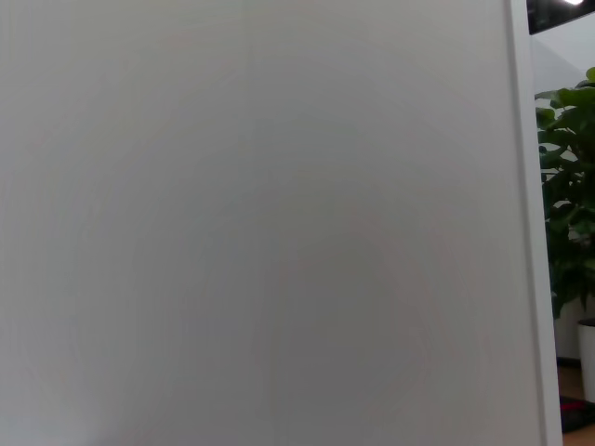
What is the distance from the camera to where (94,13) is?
53.3 cm

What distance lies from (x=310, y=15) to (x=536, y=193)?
584mm

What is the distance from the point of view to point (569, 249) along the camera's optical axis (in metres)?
2.176

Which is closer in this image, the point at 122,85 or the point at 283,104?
the point at 122,85

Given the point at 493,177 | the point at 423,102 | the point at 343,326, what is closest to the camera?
the point at 343,326

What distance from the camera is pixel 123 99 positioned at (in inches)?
21.64

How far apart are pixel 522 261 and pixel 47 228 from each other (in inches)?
31.23

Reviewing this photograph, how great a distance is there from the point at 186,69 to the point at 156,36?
42mm

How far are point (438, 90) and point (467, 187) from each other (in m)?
0.161

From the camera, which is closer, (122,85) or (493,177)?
(122,85)

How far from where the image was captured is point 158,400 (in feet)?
1.914

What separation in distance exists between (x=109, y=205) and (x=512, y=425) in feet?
2.599

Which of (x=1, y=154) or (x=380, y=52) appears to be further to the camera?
(x=380, y=52)

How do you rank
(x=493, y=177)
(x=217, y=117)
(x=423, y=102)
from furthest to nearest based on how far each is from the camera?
(x=493, y=177) > (x=423, y=102) > (x=217, y=117)

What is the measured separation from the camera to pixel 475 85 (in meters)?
0.921

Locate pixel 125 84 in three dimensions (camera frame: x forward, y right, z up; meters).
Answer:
(0.551, -0.173, 0.137)

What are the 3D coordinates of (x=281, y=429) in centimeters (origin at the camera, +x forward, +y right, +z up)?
(68.0, -2.7, -24.7)

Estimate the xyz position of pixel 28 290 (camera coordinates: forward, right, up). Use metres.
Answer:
(0.502, -0.243, -0.058)

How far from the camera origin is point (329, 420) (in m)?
0.726

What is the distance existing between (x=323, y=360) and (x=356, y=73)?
0.379m

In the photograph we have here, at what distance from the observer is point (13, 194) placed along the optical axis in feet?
1.610

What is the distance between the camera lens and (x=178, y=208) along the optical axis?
0.592 metres

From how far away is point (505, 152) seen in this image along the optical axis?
0.976 meters
